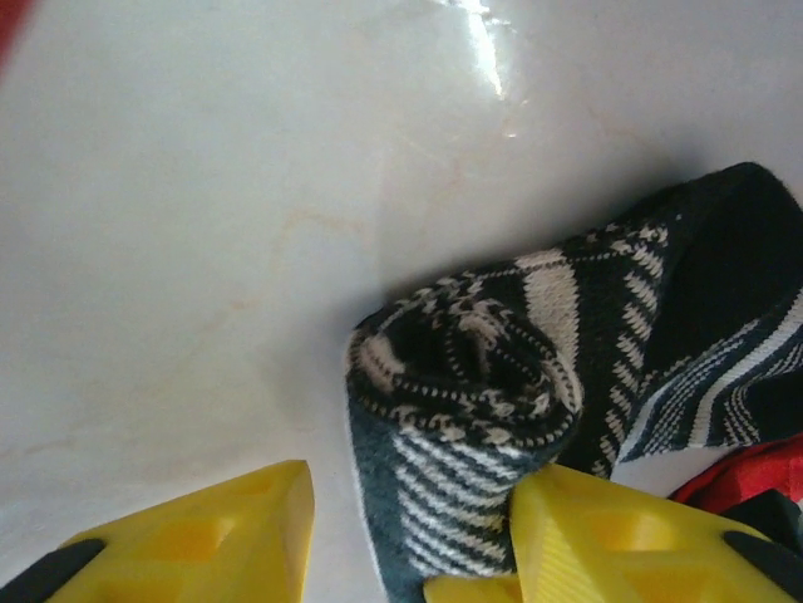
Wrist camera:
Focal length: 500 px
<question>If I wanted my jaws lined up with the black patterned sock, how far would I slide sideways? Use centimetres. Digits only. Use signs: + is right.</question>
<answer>4.8</answer>
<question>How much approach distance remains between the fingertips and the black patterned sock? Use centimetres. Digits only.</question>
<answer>2.0</answer>
